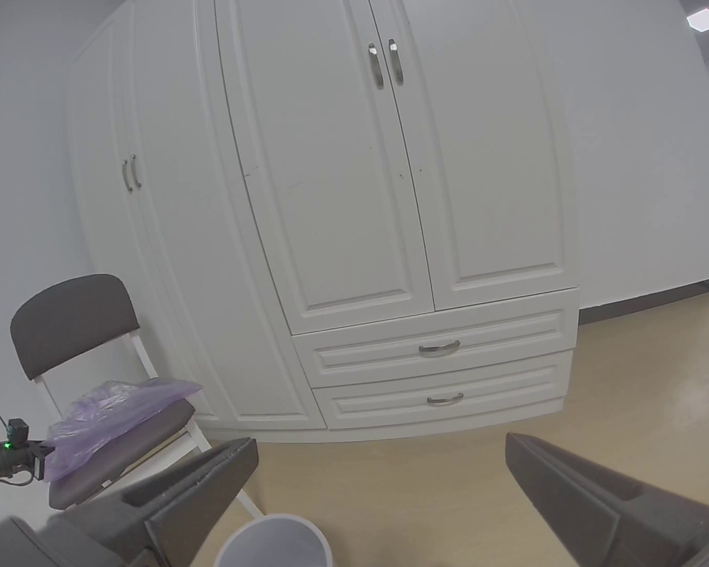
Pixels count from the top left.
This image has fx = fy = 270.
(1) Now determine: the surface at [270, 101] or the surface at [596, 315], which is farther from the camera?
Solution: The surface at [596, 315].
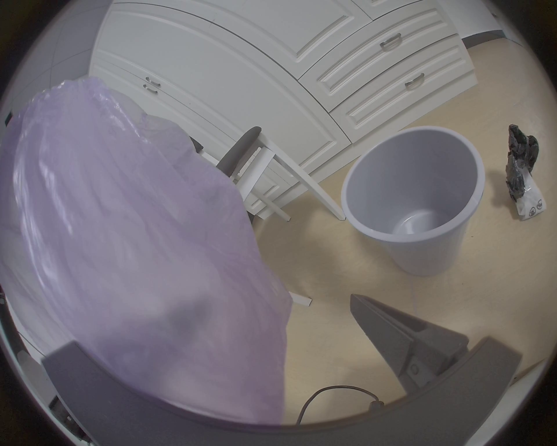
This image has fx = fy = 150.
(2) Now determine: the surface at [406, 161] or the surface at [262, 205], which is farther from the camera?
Solution: The surface at [262, 205].
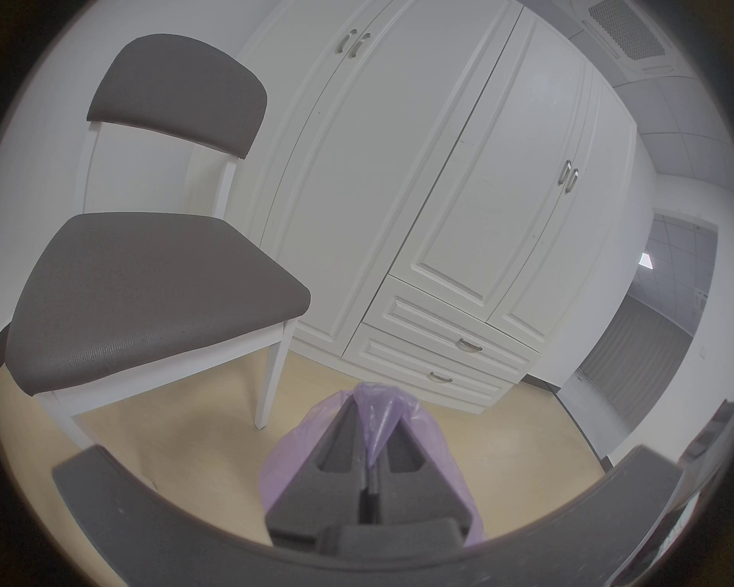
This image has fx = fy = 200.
(3) Now determine: the surface at [313, 178] or the surface at [246, 362], which is farther from the camera?
Solution: The surface at [246, 362].
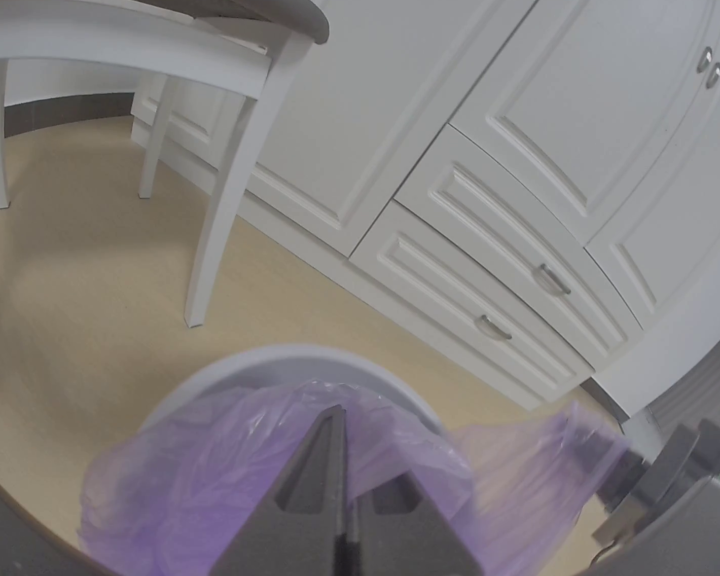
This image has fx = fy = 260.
(4) Now determine: the surface at [323, 161] or the surface at [242, 185], which is farther from the camera?
Solution: The surface at [323, 161].
